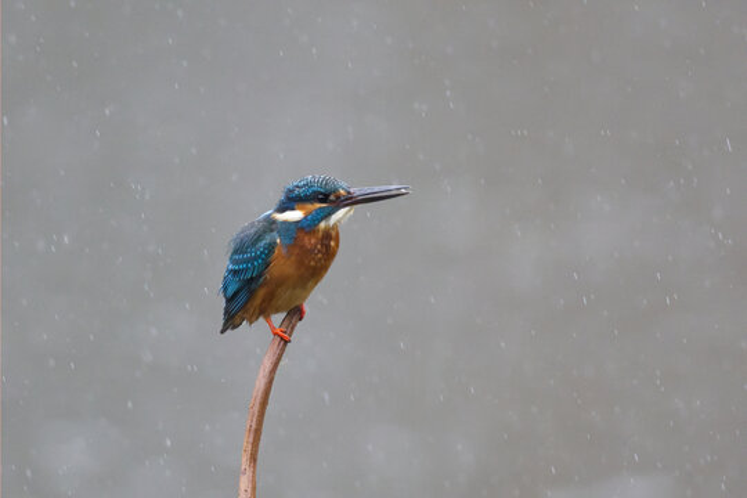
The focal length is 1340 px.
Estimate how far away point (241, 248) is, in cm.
75.0
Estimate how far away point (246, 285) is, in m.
0.750
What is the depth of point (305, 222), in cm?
72.6
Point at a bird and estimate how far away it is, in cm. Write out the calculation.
Pixel: (289, 249)
Edge pixels: (220, 332), (347, 186)
Span in pixels = √((347 − 220)² + (332 − 186)²) = 194 px
Real span ≈ 10.6 cm
Depth = focal length × real span / span in pixels = 1340 × 10.6 / 194 = 73.2 cm
